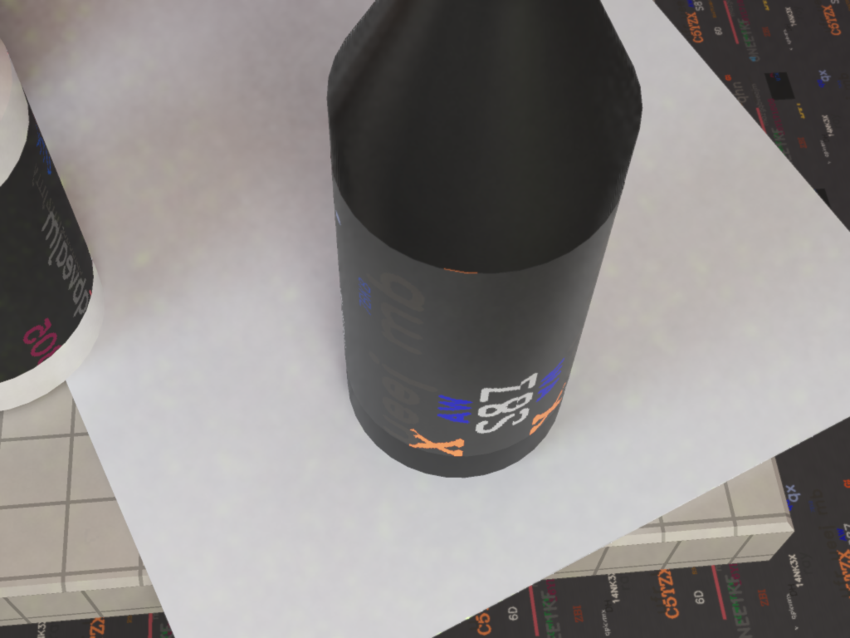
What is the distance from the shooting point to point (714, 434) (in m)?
0.33

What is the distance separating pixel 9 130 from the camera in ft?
0.85

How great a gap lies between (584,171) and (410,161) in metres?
0.03

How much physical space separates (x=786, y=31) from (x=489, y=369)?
124.7 cm

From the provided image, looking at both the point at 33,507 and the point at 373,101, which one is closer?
the point at 373,101

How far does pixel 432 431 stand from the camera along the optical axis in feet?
0.96

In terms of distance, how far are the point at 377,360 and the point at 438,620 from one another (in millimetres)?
72

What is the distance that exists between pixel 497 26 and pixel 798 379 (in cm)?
18.4

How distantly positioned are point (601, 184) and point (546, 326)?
0.154 feet

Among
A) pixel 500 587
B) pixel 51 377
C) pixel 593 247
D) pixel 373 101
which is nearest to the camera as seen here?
pixel 373 101

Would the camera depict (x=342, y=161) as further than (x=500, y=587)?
No

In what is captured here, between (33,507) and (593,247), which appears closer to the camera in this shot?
(593,247)

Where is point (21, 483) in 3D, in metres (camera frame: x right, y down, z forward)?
(-0.109, 0.044, 0.316)

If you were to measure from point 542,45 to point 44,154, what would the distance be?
14.3 cm

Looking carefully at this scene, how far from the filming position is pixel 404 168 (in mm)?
211

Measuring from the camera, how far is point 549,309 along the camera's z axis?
0.813ft

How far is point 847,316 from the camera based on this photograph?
0.35 metres

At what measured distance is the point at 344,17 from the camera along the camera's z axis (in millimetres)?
402

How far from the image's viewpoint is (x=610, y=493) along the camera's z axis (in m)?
0.32

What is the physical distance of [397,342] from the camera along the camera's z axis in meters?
0.26

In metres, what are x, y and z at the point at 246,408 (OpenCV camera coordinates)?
(-0.050, 0.025, 0.327)

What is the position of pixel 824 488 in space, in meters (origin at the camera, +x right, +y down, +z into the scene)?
(0.376, 0.159, 1.093)

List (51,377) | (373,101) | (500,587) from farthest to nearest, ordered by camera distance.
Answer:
(51,377) > (500,587) > (373,101)
